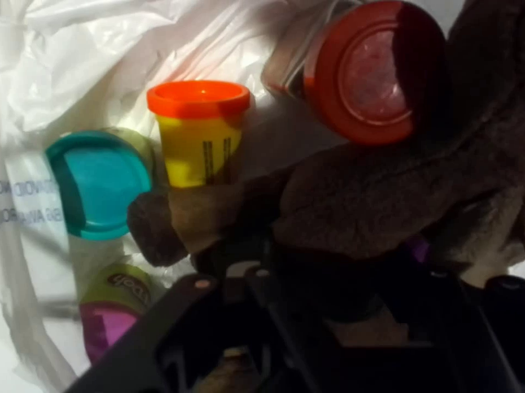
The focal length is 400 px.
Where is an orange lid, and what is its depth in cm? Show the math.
Location: (187, 99)
Opposite edges: (147, 99), (249, 99)
Apparent size = 249 − 147 = 102 px
Physical size ≈ 4.7 cm
Depth = focal length × physical size / apparent size = 400 × 4.7 / 102 = 18.4 cm
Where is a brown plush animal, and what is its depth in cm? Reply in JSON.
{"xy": [460, 186], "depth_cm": 11.9}
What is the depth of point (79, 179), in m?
0.18
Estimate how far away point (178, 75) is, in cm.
20.7
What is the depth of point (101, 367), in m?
0.09
